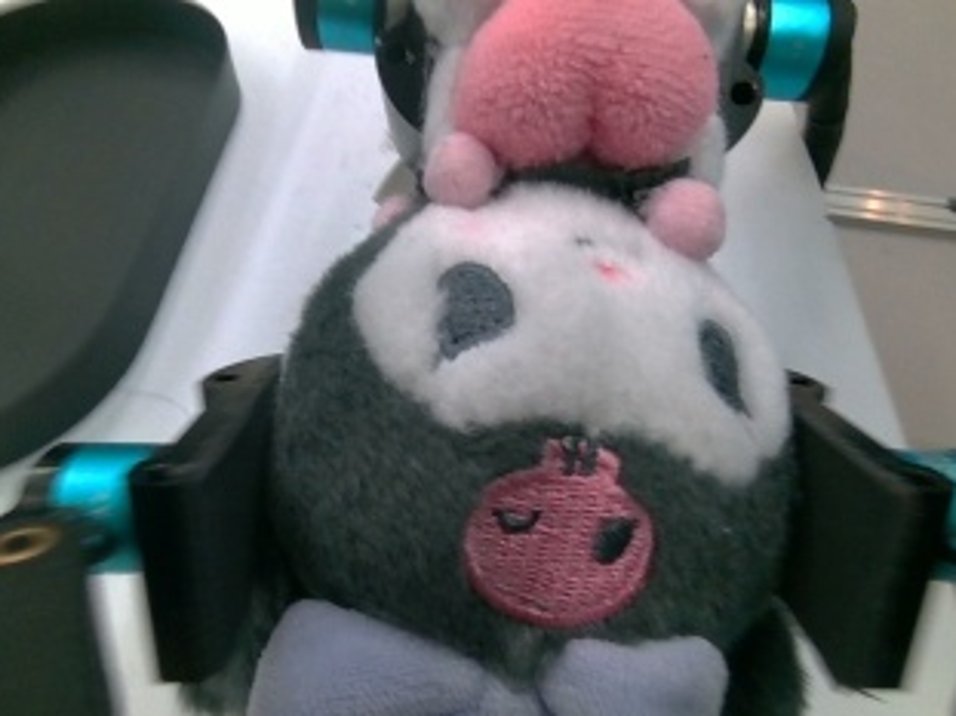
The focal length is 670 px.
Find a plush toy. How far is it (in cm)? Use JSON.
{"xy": [533, 483], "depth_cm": 5.8}
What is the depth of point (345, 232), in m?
0.31
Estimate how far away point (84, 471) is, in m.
0.07
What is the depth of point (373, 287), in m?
0.07
